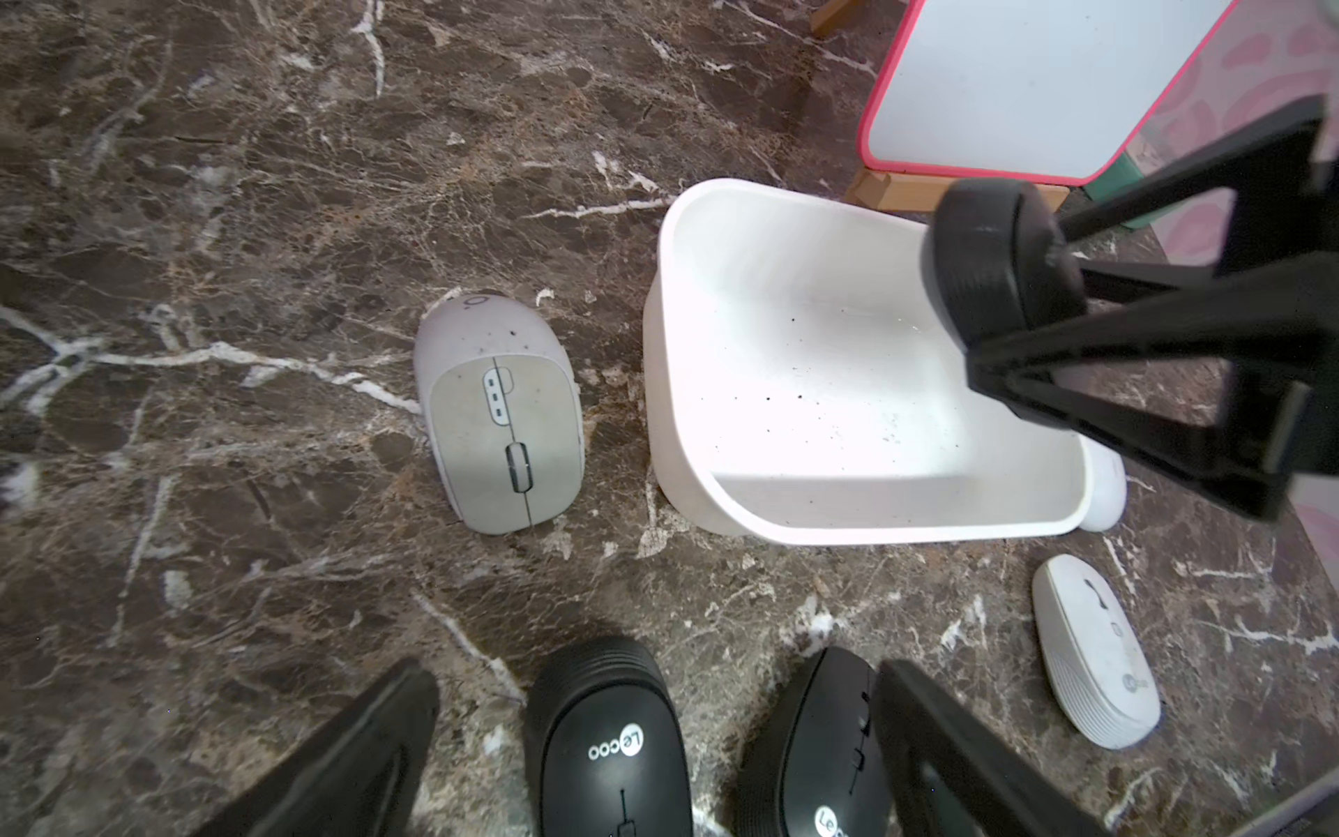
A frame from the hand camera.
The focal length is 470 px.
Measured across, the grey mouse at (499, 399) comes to 6 centimeters.
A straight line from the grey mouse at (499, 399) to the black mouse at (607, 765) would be 13 centimeters long.
